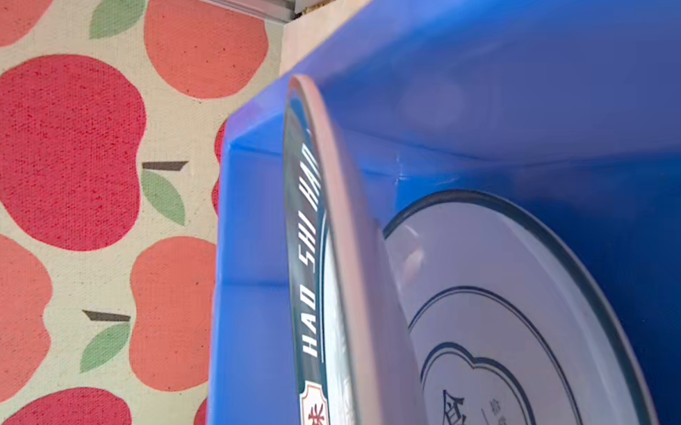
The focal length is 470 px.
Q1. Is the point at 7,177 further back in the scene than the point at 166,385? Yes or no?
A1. no

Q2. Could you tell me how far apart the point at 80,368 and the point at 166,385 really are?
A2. 3.7 in

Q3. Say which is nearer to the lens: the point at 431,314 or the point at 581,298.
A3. the point at 581,298

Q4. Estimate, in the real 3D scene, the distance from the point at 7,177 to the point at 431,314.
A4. 19.7 in

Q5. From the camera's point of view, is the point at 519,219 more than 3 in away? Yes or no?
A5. yes

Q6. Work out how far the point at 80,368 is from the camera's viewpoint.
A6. 22.9 in

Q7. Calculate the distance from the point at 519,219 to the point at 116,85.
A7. 20.5 in

